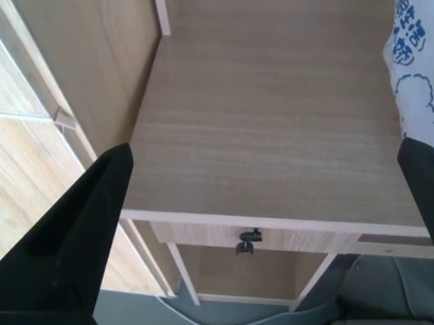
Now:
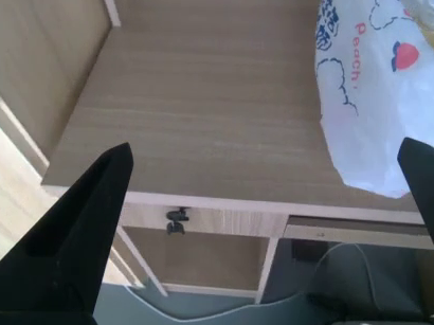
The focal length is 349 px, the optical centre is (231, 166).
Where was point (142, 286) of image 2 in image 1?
[174, 296]
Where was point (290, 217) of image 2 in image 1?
[363, 236]
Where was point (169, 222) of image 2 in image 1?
[241, 243]
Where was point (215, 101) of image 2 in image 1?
[281, 115]
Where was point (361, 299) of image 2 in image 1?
[394, 305]
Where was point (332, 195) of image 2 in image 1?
[418, 216]
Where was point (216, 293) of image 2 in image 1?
[249, 302]
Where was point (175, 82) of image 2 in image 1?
[236, 95]
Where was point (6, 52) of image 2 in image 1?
[81, 71]
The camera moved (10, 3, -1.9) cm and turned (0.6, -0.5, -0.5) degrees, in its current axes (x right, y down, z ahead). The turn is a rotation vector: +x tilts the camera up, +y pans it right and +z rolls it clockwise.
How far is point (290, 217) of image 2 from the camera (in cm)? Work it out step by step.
In image 1: (363, 236)
Lens distortion: small
With the camera's turn undone = (363, 236) rotated by (-0.6, 0.5, 0.5) degrees = (366, 241)
Parallax in x = 366 − 290 = 76 px
Pixels from centre = 366 − 231 = 135 px
Depth = (focal length × move right − pixels from centre × move ahead) / parallax = (349 × 10 − 135 × (-1.9)) / 76 = (3490 − (-256.5)) / 76 = 3746.5 / 76 = 49.3 cm
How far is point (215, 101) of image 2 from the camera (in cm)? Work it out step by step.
In image 1: (281, 115)
Lens distortion: small
With the camera's turn undone = (281, 115) rotated by (-0.6, 0.5, 0.5) degrees = (284, 119)
Parallax in x = 284 − 215 = 69 px
Pixels from centre = 284 − 231 = 53 px
Depth = (focal length × move right − pixels from centre × move ahead) / parallax = (349 × 10 − 53 × (-1.9)) / 69 = (3490 − (-100.7)) / 69 = 3590.7 / 69 = 52.0 cm
